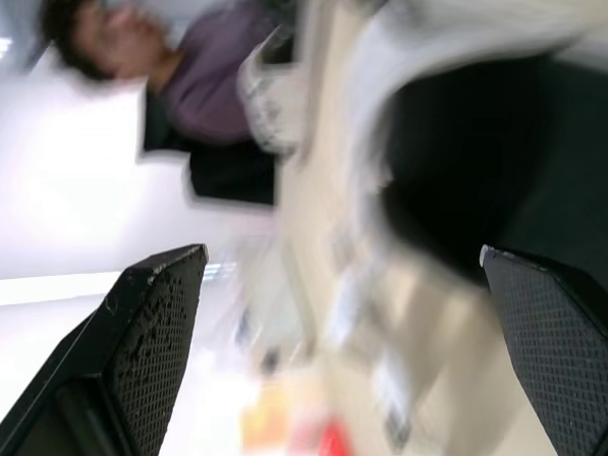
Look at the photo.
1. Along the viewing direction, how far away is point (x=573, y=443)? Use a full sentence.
Point (x=573, y=443) lies at roughly 66 mm from the camera.
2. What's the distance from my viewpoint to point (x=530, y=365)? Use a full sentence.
The depth of point (x=530, y=365) is 80 mm.
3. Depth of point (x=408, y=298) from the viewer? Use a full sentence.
Point (x=408, y=298) has a depth from the camera of 240 mm.
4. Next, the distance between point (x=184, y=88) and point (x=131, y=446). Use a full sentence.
The Euclidean distance from point (x=184, y=88) to point (x=131, y=446) measures 932 mm.
